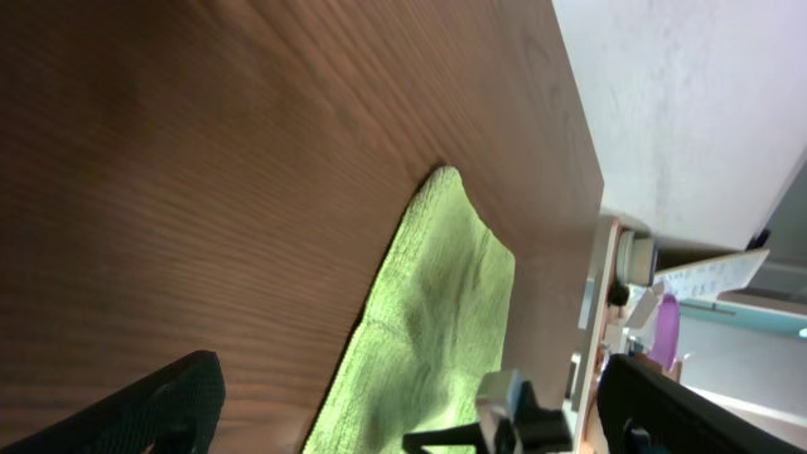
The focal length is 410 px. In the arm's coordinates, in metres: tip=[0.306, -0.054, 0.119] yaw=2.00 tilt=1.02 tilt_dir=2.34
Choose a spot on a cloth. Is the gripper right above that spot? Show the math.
Cloth: at (424, 347)
Spot straight below the gripper: (135, 279)
Gap right in the image ~ 0.226 m
Gap up in the image ~ -0.118 m
Image right, in the arm's axes = (cos(yaw), sin(yaw)) = (cos(2.00), sin(2.00)) = (-0.416, 0.909)
Image up, in the arm's axes = (-sin(yaw), cos(yaw)) = (-0.909, -0.416)
Move = gap right * image right + gap up * image up = 0.226 * (-0.416, 0.909) + (-0.118) * (-0.909, -0.416) = (0.013, 0.255) m
New position = tip + move = (0.306, -0.054) + (0.013, 0.255) = (0.319, 0.201) m
Length of the move = sqrt(0.013**2 + 0.255**2) = 0.255 m
Lined up (within 0.02 m)? 0.255 >= 0.02, so no
